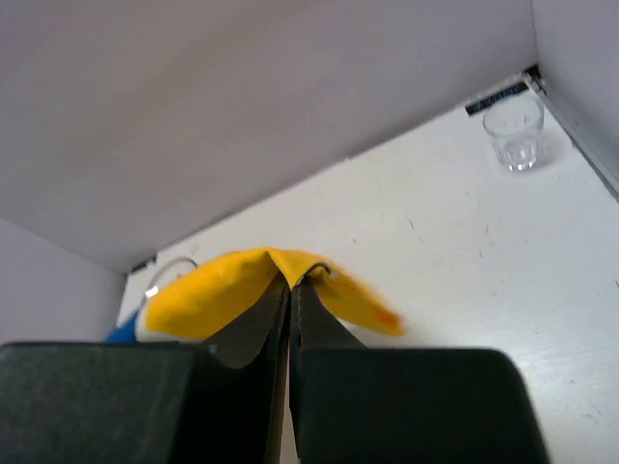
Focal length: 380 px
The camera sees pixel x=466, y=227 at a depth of 0.613 m.
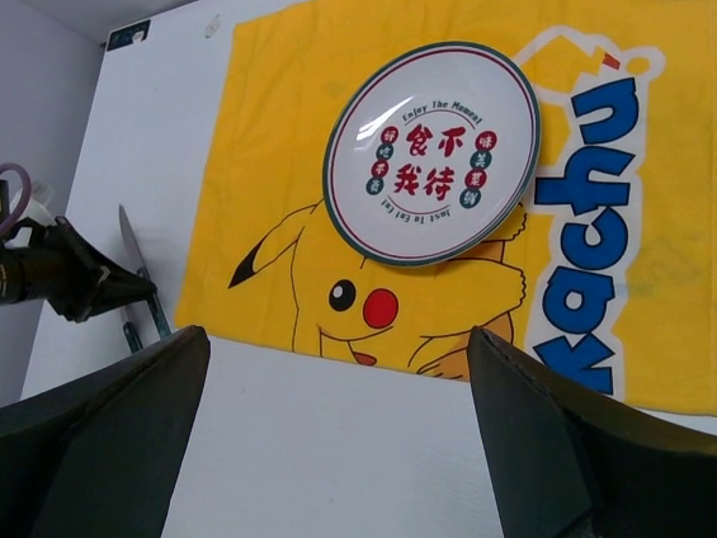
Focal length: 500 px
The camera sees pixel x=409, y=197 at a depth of 0.441 m.
